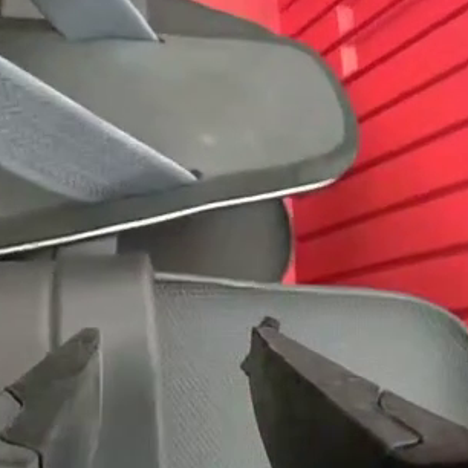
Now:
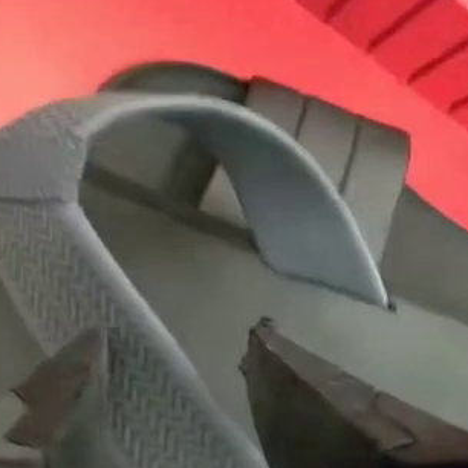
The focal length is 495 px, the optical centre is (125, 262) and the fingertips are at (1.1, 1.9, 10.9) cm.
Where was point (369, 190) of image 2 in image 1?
out of view
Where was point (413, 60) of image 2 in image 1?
out of view
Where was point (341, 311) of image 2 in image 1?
[129, 52]
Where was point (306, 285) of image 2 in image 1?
[97, 42]
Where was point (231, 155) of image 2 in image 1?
out of view
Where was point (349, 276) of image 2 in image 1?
[122, 24]
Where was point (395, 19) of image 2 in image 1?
out of view
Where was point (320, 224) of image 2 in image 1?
out of view
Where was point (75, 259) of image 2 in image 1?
out of view
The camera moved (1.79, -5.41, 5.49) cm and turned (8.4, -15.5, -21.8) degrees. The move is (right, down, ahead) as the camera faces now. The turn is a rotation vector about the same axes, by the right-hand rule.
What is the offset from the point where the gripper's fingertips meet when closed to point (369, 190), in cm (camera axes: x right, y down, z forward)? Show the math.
Match in image 1: out of view, so can't triangulate
Depth ≈ 20.0 cm
Right of the camera = (x - centre x) * depth / focal length = (369 - 125) * 20.0 / 495 = 9.9 cm
Down from the camera = (y - centre y) * depth / focal length = (190 - 262) * 20.0 / 495 = -2.9 cm
From the fingertips = (right, down, depth) - fingertips = (9.9, -2.9, 20.0) - (1.1, 1.9, 10.9) = (8.8, -4.8, 9.1) cm
Would closing now pinch that exact spot? no
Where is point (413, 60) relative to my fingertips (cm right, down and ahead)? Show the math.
Match in image 1: out of view, so can't triangulate
Depth ≈ 27.1 cm
Right of the camera ≈ 16.0 cm
Down from the camera ≈ -11.2 cm
From the fingertips = (right, down, depth) - fingertips = (16.0, -11.2, 27.1) - (1.1, 1.9, 10.9) = (14.9, -13.1, 16.2) cm
Would closing now pinch that exact spot? no
